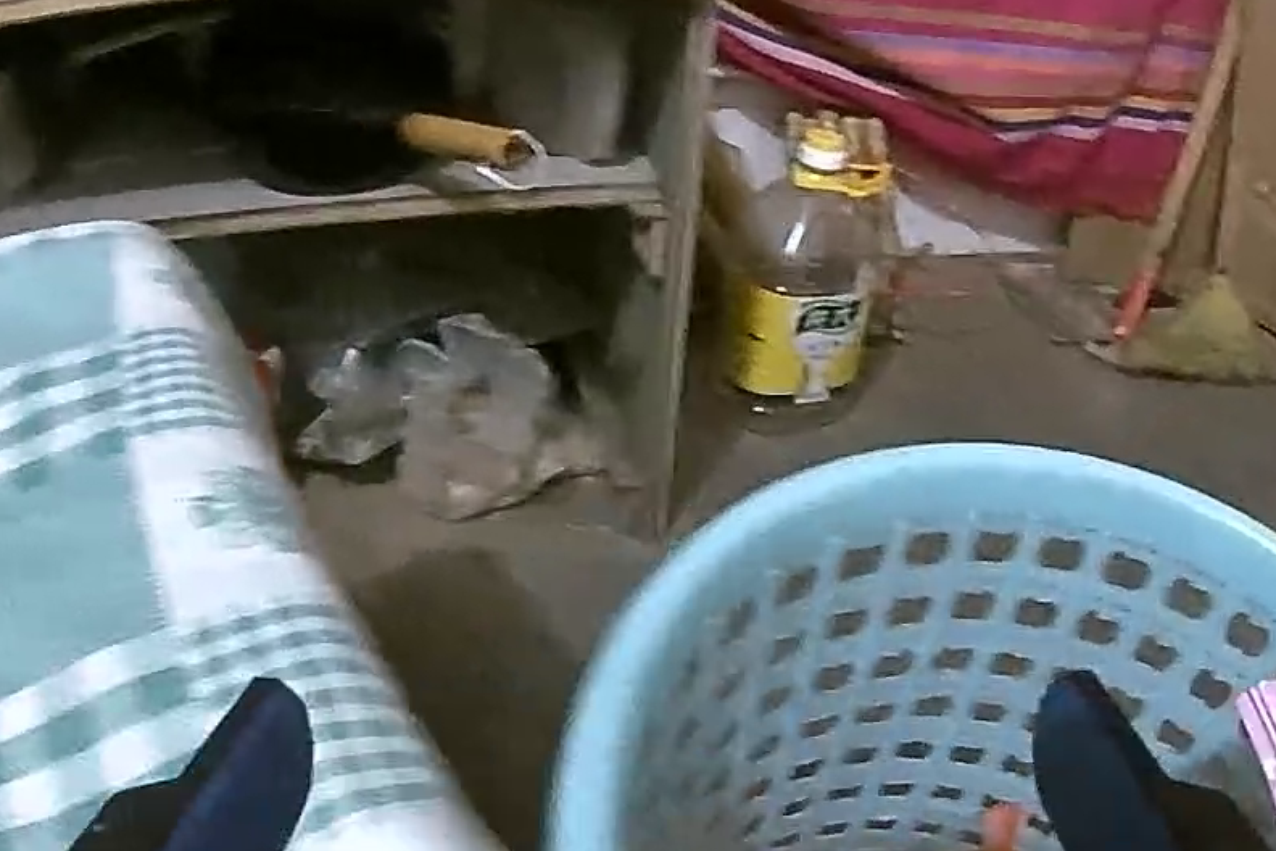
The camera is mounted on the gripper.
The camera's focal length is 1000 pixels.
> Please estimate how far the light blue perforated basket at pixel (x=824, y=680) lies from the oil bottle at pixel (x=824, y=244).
The distance is about 797 millimeters.
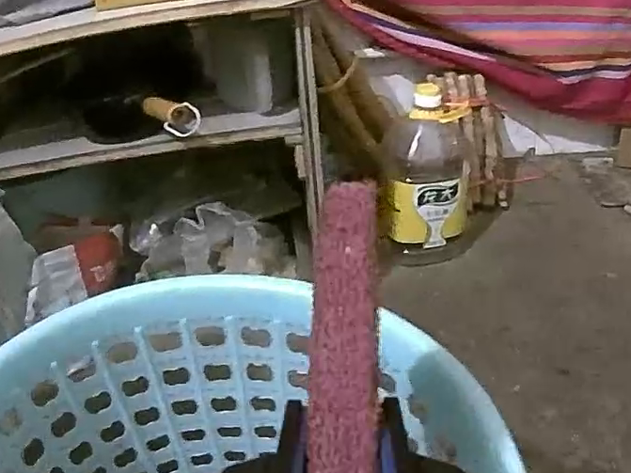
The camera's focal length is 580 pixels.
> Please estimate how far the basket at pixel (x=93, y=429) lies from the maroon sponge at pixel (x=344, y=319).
The distance is about 223 millimeters.
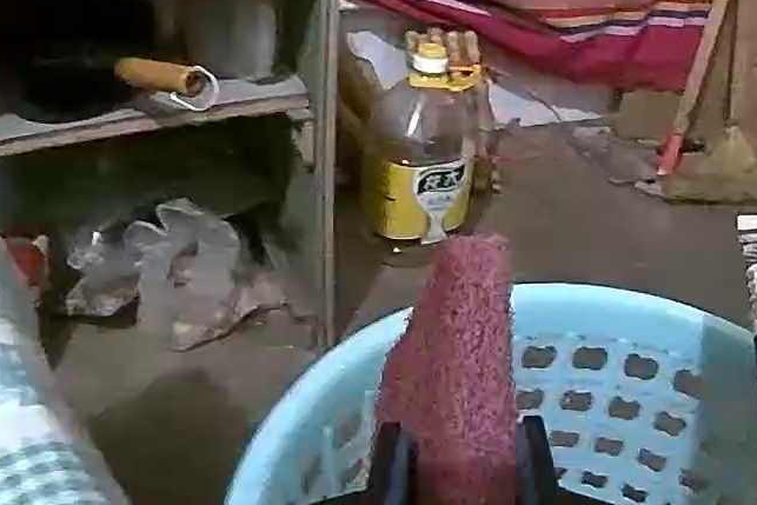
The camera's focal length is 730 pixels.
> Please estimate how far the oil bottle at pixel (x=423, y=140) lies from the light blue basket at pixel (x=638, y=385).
The distance is about 780 millimeters.
